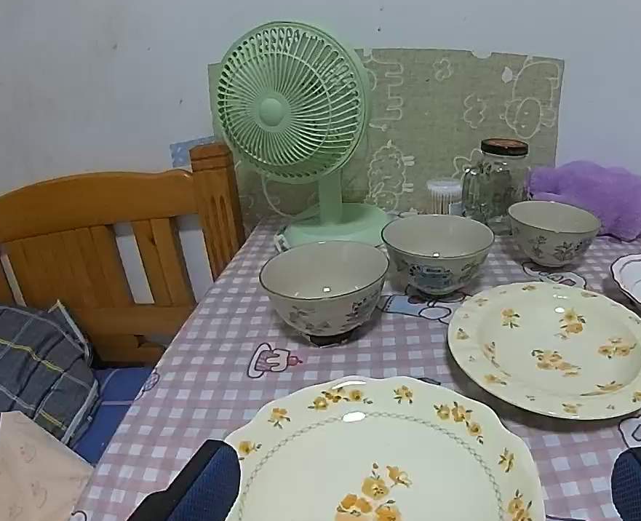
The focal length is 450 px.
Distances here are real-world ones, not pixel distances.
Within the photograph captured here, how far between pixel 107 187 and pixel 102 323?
0.338 meters

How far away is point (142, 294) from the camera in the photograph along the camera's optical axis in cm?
93.1

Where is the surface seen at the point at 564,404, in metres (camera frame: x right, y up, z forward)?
(0.174, -0.103, 0.275)

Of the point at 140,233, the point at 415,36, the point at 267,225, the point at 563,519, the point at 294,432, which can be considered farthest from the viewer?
the point at 140,233

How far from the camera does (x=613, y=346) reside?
1.157 ft

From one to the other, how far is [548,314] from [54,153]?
0.962m

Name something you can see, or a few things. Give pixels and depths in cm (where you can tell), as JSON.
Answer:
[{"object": "glass jar", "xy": [499, 182]}, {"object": "green fan", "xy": [292, 113], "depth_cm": 51.2}, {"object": "round cream plate", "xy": [556, 350], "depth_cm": 37.4}, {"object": "scalloped cream plate", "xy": [379, 517], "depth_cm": 24.8}, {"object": "purple plush", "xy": [594, 192], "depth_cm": 59.6}]

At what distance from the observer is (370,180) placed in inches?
29.82

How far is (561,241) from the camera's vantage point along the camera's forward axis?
476 mm

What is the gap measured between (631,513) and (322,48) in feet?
1.681

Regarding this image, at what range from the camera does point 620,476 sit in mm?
82

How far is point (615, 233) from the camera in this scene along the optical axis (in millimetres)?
601

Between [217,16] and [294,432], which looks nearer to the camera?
[294,432]

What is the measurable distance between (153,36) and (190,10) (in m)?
0.084

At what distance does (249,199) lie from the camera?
0.813 m

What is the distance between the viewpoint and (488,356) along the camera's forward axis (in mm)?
361

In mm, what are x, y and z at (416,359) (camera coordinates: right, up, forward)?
(88, -92, 401)

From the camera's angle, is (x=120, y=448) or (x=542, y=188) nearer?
(x=120, y=448)
